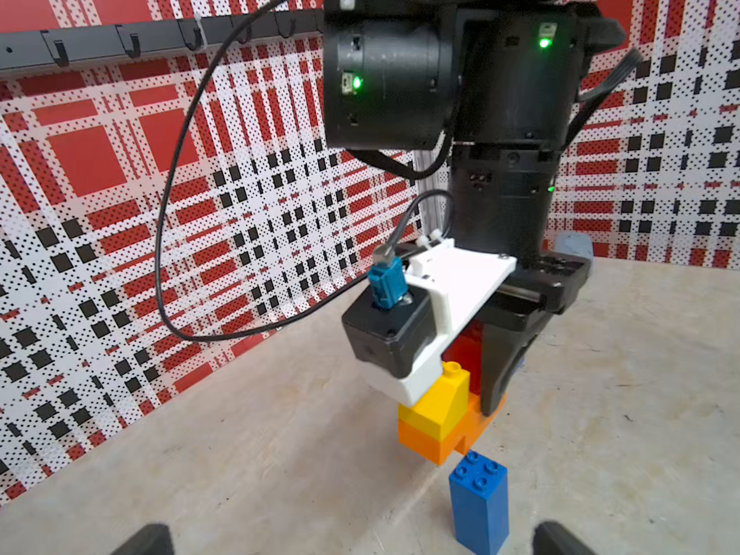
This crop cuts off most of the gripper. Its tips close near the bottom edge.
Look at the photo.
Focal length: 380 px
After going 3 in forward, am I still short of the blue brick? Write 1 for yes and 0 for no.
1

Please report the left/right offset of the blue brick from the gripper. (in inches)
3.8 in right

